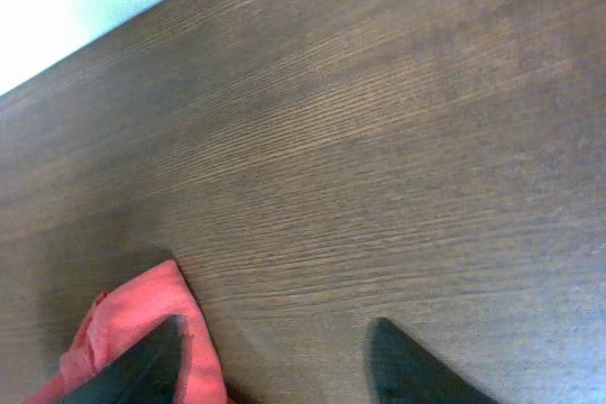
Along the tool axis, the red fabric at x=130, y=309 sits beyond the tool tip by 15 cm.
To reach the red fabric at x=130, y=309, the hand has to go left.
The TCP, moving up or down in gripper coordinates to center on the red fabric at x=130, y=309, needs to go 12 cm down.
